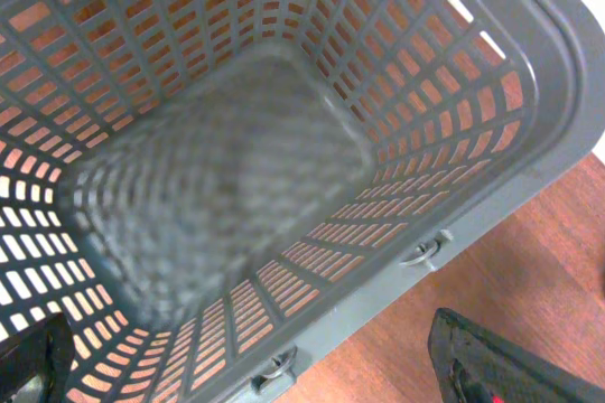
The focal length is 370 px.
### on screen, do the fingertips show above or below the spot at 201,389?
In the image, the fingertips are above the spot at 201,389.

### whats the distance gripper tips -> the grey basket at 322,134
That's about 15.6in.

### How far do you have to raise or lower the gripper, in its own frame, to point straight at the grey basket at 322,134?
Shift 2.1in down.

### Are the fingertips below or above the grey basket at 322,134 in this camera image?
In the camera image, the fingertips are below the grey basket at 322,134.

